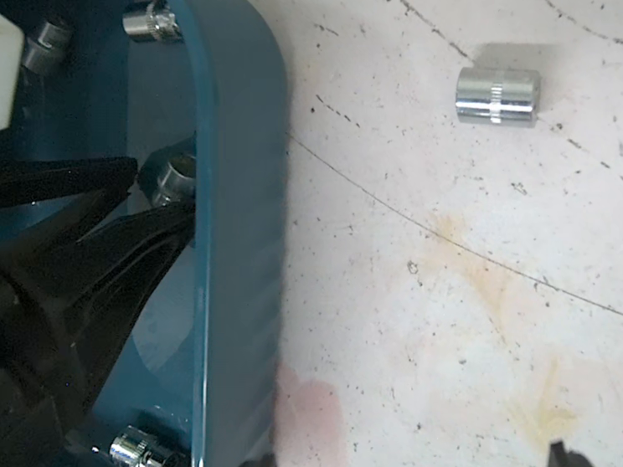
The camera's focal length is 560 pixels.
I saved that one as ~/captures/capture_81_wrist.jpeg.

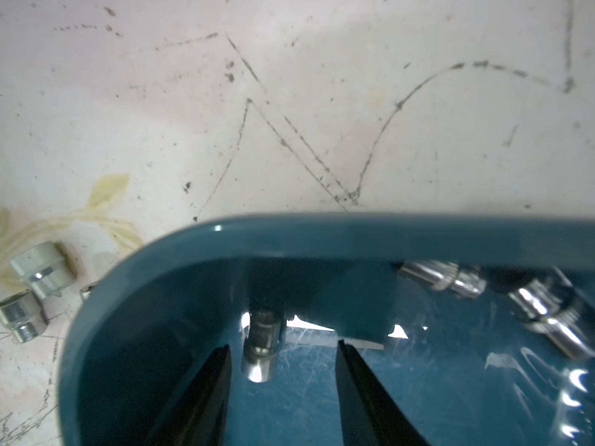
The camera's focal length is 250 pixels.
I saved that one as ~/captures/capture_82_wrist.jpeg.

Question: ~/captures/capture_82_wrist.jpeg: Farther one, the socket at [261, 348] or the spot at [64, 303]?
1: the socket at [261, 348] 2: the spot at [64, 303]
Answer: 2

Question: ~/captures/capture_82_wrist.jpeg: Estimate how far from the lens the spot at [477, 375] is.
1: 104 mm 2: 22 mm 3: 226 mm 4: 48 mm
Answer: 1

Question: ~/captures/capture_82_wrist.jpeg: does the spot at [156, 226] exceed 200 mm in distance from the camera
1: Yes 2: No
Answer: 2

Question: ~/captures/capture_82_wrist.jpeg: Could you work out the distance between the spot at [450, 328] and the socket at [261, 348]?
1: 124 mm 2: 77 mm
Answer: 2

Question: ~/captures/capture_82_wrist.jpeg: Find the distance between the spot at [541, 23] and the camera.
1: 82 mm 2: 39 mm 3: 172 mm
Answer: 1

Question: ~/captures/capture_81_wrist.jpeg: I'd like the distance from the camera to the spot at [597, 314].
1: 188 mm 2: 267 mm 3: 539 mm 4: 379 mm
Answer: 1

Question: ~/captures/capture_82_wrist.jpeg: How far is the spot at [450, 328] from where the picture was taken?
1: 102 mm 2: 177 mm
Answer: 1

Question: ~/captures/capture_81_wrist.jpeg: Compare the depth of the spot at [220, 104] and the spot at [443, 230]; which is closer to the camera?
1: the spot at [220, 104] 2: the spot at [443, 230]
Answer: 1

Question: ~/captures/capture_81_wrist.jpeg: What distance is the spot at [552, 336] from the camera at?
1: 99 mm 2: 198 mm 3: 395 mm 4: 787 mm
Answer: 2

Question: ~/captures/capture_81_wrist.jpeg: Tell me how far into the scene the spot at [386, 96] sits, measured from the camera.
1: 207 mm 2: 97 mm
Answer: 1

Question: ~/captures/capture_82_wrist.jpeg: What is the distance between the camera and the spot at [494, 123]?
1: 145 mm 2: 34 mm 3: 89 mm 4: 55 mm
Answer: 3

